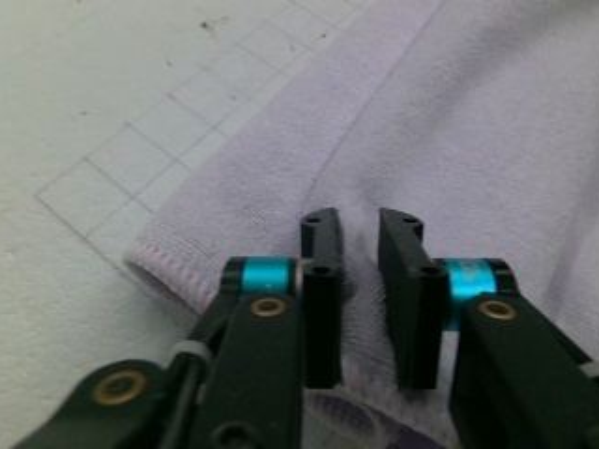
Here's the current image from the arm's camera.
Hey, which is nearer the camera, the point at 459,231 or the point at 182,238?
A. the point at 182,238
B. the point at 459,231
A. the point at 182,238

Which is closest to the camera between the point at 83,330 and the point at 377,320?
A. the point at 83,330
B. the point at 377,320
B. the point at 377,320

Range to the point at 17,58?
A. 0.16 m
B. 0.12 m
A. 0.16 m

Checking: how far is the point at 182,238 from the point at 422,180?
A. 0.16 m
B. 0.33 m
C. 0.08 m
C. 0.08 m

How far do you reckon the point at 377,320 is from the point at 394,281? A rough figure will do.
0.01 m

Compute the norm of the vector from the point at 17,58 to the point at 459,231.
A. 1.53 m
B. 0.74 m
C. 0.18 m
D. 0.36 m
C. 0.18 m

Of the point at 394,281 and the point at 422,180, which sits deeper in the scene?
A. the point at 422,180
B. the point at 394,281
A. the point at 422,180

